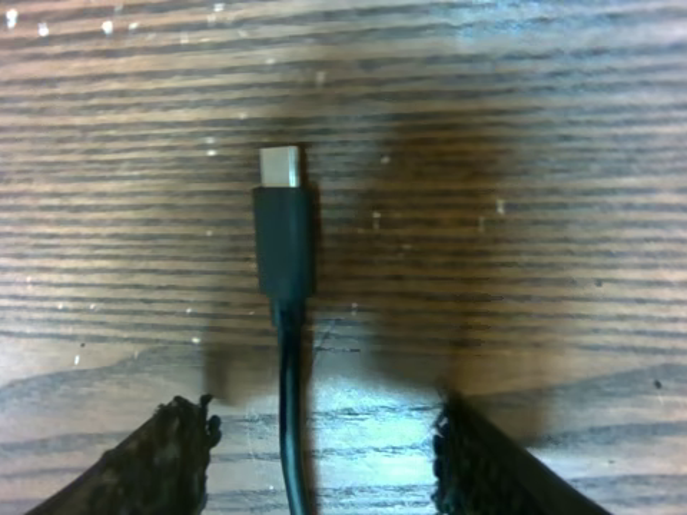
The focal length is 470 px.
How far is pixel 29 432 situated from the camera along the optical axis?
0.120 m

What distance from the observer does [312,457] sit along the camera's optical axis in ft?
0.351

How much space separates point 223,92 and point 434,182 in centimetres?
4.2

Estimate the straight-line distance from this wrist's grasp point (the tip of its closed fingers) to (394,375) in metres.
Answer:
0.017

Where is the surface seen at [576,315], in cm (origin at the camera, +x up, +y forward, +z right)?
(-1.1, 8.8, 4.3)

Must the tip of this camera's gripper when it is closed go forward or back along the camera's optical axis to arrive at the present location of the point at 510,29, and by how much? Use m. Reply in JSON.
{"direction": "back", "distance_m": 0.019}

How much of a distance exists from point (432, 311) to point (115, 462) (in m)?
0.060

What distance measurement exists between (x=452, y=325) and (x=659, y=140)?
0.047 m

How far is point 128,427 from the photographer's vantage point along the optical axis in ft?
0.373

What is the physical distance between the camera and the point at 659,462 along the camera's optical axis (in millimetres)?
94

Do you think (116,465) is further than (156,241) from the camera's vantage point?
No

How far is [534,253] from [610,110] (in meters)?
0.027

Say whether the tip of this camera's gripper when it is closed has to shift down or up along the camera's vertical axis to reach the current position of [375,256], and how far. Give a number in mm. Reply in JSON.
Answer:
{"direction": "up", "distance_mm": 35}

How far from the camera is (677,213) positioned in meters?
0.080

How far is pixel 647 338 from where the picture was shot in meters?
0.087

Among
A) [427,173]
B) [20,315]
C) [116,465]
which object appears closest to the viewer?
[116,465]

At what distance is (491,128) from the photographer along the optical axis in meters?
0.080

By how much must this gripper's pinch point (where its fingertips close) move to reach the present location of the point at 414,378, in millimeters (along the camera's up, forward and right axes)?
(9, 2, 17)

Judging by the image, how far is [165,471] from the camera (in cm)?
7.0

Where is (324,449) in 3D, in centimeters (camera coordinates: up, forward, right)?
(-4.4, 10.6, -0.4)

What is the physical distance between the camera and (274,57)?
0.082 meters

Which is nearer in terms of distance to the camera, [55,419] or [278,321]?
[278,321]

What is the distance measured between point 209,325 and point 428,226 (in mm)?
52

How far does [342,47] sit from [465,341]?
60 mm

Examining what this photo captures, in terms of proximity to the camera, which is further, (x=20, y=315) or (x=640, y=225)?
(x=20, y=315)

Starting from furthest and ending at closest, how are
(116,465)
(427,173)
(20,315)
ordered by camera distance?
(20,315) → (427,173) → (116,465)

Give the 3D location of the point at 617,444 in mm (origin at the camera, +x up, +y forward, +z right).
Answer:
(-37, 94, 55)
